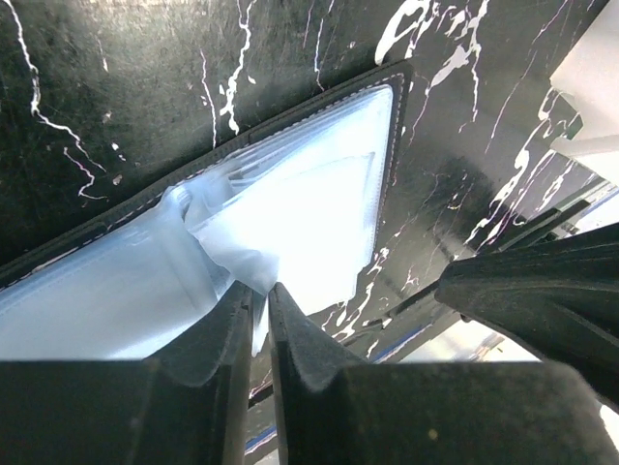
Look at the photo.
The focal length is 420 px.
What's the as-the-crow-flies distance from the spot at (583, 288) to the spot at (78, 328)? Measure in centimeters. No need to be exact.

14

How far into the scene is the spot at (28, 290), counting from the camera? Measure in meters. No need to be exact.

0.09

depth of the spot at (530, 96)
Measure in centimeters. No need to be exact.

22

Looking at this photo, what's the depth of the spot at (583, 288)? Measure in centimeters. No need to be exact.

13

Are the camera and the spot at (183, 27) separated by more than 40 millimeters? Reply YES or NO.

YES

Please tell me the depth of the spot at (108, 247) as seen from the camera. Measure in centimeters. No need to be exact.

10

